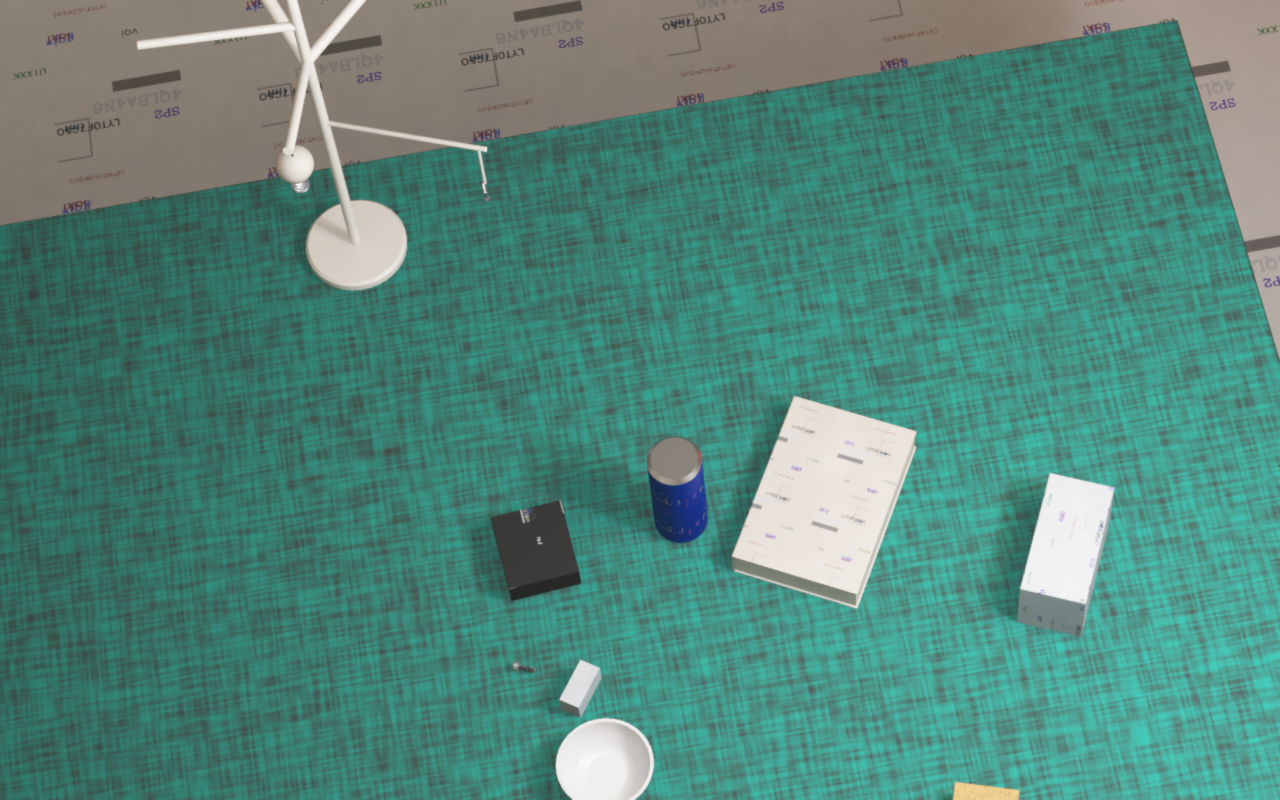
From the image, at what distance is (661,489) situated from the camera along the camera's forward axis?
3.120 meters

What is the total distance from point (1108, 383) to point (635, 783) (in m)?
0.633

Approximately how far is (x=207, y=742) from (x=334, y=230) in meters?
0.574

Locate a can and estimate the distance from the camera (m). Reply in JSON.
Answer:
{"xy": [677, 489], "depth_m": 3.112}

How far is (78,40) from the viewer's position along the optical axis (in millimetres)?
4345

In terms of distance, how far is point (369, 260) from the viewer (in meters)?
3.381

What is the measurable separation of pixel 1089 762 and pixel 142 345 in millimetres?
1056

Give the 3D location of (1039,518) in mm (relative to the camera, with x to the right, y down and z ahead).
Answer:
(382, 113, 3122)

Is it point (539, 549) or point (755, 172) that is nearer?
point (539, 549)

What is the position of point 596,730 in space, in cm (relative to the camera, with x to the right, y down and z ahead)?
(-4.1, 31.4, 310.8)

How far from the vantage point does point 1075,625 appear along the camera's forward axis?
3125 millimetres

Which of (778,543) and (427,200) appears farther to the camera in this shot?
(427,200)

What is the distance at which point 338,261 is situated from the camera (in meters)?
3.383

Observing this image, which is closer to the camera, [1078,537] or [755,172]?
[1078,537]

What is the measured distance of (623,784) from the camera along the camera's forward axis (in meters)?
3.097

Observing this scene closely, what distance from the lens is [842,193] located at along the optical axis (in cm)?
340.0

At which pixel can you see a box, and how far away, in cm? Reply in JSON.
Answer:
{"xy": [536, 550], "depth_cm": 319.3}

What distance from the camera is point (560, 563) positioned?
3.184 m

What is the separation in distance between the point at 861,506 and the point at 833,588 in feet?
0.293
